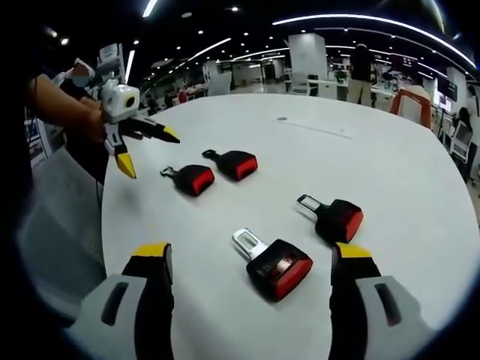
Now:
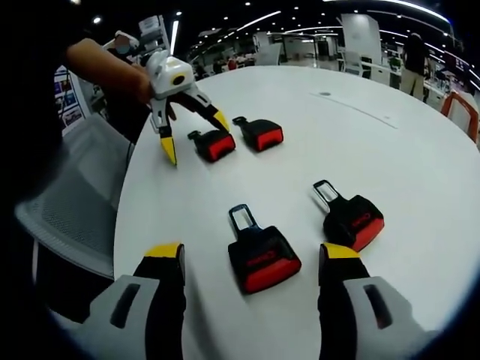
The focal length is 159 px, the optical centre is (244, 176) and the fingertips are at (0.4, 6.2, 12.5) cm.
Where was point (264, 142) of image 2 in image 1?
[242, 171]
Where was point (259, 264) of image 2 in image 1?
[280, 271]
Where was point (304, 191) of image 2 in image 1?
[290, 207]
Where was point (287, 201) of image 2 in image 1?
[278, 218]
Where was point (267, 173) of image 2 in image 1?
[252, 198]
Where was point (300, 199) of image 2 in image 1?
[288, 214]
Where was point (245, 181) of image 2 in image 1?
[234, 209]
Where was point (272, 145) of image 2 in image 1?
[249, 173]
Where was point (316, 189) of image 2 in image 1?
[301, 203]
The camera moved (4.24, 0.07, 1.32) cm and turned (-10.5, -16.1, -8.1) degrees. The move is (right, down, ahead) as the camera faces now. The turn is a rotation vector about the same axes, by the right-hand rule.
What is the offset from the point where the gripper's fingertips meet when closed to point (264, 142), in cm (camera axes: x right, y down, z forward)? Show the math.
Same point in image 1: (242, 171)
Lens distortion: small
Without the rotation = (242, 171) rotated by (10.5, 16.1, 8.1) degrees = (291, 144)
Disparity in x = 291 - 264 = 27 px
Pixels from centre = 291 - 244 = 47 px
Depth = (focal length · move right - pixels from centre · move ahead) / disparity = (159 · 4.24 - 47 · 1.32) / 27 = (674.16 - 62.04) / 27 = 612.12 / 27 = 22.7 cm
Right of the camera ≈ 2.8 cm
Down from the camera ≈ -5.0 cm
Offset = (right, down, depth) - fingertips = (2.8, -5.0, 22.7) - (0.4, 6.2, 12.5) = (2.4, -11.2, 10.2) cm
Between the fingers? no
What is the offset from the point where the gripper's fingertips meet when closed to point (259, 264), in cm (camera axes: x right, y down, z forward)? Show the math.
Same point in image 1: (280, 271)
Lens distortion: large, but it has little effect on this depth
Without the rotation = (280, 271) rotated by (10.5, 16.1, 8.1) degrees = (313, 249)
Disparity in x = 313 - 259 = 54 px
Pixels from centre = 313 - 244 = 69 px
Depth = (focal length · move right - pixels from centre · move ahead) / disparity = (159 · 4.24 - 69 · 1.32) / 54 = (674.16 - 91.08) / 54 = 583.08 / 54 = 10.8 cm
Right of the camera ≈ 1.1 cm
Down from the camera ≈ 6.7 cm
Offset = (right, down, depth) - fingertips = (1.1, 6.7, 10.8) - (0.4, 6.2, 12.5) = (0.7, 0.5, -1.7) cm
Between the fingers? yes
